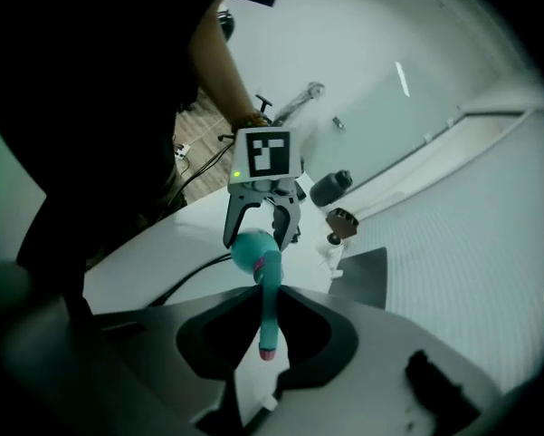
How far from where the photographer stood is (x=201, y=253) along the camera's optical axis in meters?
0.348

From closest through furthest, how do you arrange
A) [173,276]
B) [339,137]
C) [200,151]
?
[173,276] < [339,137] < [200,151]

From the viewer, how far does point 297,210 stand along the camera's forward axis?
0.791 feet

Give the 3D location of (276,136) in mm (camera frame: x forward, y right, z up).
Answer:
(152, 6, 99)

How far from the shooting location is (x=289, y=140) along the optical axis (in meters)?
0.158

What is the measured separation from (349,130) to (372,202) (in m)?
0.908

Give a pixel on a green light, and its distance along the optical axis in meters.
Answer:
(237,174), 0.165 meters

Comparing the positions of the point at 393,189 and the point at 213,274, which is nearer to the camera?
the point at 213,274

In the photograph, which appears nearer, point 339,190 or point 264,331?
point 264,331

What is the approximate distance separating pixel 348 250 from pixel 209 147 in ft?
7.062

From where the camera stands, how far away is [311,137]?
167.7 cm

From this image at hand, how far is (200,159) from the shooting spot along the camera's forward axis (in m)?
1.649

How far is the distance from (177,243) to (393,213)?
99.7 centimetres

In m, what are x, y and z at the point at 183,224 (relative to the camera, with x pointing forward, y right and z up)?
(0.355, -0.257, -0.018)

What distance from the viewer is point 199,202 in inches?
16.19

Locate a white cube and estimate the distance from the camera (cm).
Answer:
(269,156), 16.3 cm

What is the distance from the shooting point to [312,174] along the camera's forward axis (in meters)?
1.957

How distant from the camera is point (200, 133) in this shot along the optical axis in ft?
6.040

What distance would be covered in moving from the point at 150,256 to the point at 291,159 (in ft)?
1.271
